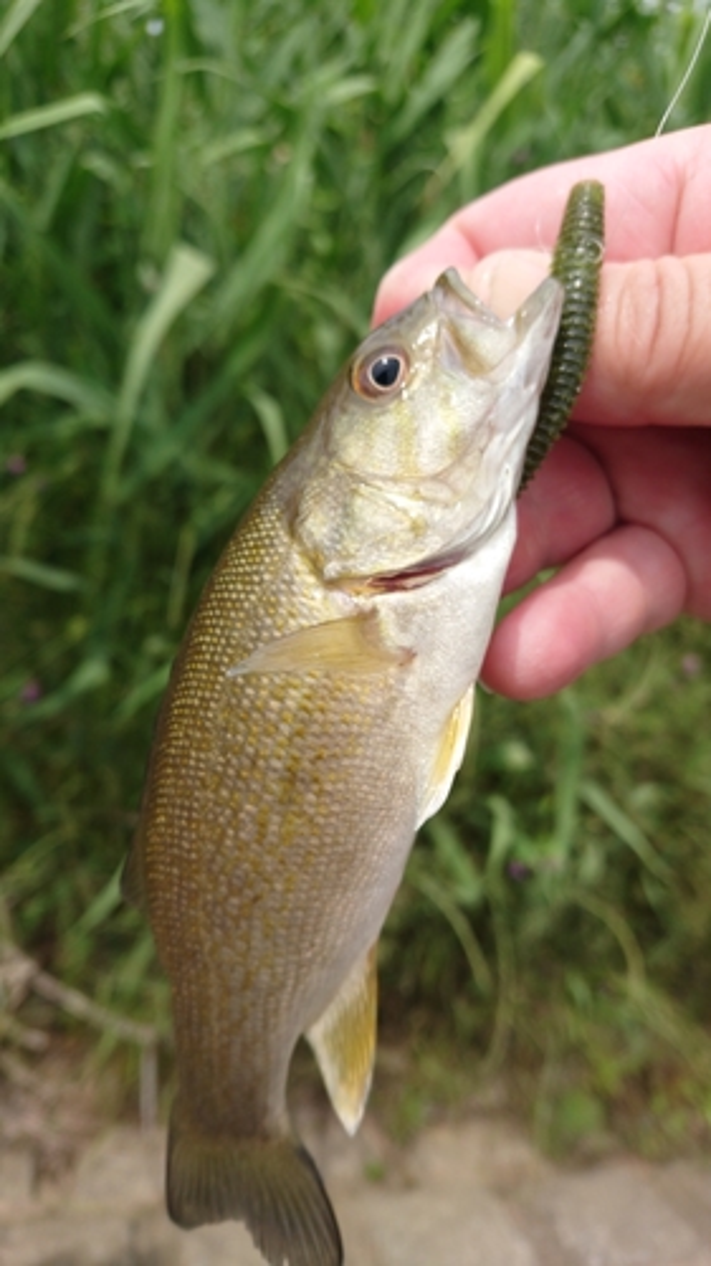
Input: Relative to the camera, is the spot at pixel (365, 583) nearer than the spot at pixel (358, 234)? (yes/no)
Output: yes
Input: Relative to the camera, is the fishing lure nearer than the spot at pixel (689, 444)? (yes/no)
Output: yes
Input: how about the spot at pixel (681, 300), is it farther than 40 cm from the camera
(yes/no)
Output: no
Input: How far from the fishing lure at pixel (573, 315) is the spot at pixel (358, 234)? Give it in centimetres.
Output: ~13.5 cm
